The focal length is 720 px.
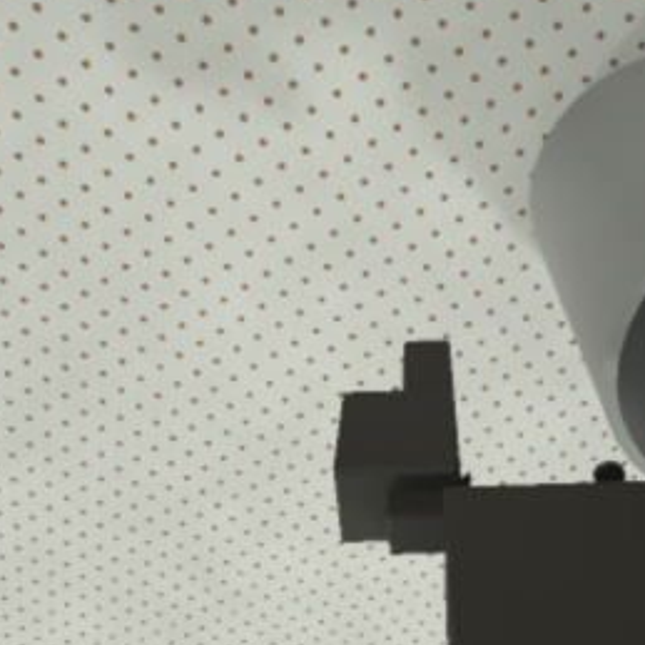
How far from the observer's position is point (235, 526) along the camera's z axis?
0.987 feet

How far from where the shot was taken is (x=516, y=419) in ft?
0.857

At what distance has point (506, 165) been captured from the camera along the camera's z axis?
20.9cm

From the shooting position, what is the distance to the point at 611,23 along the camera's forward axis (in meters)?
0.183

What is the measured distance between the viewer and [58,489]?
0.295 metres

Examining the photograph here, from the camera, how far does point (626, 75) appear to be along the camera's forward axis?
0.183 meters

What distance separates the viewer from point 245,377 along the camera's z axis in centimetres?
26.0
